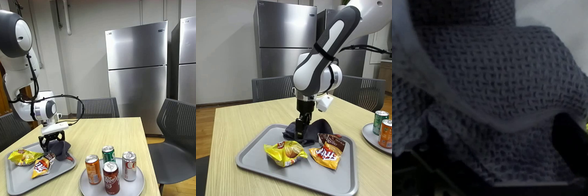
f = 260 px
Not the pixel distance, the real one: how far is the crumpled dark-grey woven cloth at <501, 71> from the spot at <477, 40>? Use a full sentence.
The estimated distance from the spot at <477, 40> to the crumpled dark-grey woven cloth at <501, 71> is 0.8 inches.
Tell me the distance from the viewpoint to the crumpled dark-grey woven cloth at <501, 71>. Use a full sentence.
From the viewpoint of this photo, the crumpled dark-grey woven cloth at <501, 71> is 5.5 inches away.
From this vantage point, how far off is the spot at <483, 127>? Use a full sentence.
The z-distance from the camera to the spot at <483, 127> is 5.4 inches.
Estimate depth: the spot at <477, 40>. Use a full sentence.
The spot at <477, 40> lies at roughly 5.5 inches from the camera.
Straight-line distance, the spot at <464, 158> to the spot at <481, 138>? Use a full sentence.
Measured in 3D, the distance from the spot at <464, 158> to the spot at <481, 138> is 0.5 inches.
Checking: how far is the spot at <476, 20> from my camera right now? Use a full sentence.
From the viewpoint of this photo, the spot at <476, 20> is 6.3 inches away.
